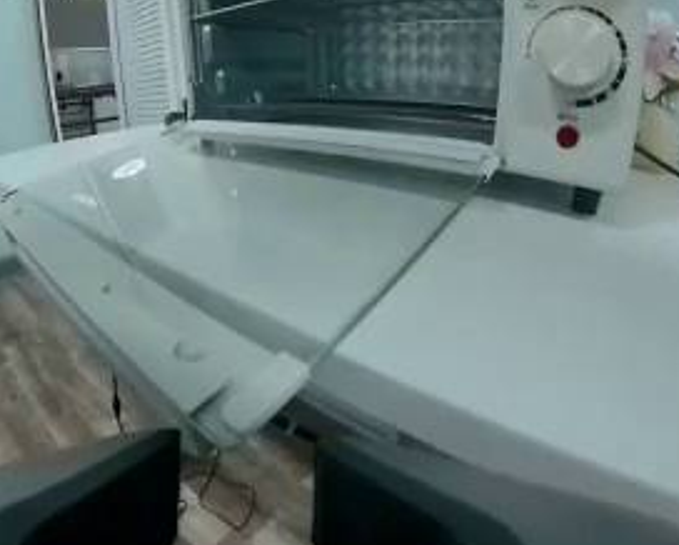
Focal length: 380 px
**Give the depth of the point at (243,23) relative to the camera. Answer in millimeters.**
395 mm

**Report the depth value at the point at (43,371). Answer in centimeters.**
105.7 cm

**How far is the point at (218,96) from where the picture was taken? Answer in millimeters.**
407 mm

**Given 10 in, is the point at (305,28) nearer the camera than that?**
no

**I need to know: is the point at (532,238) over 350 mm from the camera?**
no

